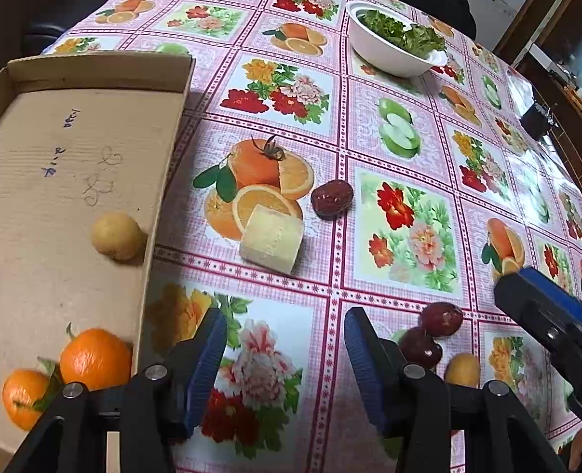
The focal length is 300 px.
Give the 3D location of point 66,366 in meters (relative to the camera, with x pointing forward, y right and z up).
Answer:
(0.093, -0.098, -0.057)

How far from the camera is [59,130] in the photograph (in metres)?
0.173

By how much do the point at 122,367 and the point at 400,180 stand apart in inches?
9.51

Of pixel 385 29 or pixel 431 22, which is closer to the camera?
pixel 385 29

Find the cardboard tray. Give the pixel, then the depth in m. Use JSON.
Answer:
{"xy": [34, 192], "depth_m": 0.147}

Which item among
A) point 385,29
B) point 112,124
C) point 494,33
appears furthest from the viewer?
point 494,33

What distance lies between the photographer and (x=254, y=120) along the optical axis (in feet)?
0.759

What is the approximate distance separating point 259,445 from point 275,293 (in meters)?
0.088

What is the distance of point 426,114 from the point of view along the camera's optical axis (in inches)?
12.13

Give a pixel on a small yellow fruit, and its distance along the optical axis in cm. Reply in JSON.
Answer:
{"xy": [116, 236], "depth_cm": 13.7}

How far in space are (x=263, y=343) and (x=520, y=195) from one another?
0.362m

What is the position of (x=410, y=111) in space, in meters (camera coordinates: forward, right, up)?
(0.299, 0.137, 0.142)

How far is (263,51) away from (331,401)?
33.2 centimetres

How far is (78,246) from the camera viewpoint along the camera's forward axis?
5.69 inches

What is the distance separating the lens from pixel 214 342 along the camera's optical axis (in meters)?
0.097

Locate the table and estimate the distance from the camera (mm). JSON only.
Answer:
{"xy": [396, 81], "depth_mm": 325}

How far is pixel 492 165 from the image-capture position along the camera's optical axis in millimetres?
305

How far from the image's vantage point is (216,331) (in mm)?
102

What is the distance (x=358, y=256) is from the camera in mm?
198

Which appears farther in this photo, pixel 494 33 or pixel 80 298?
pixel 494 33
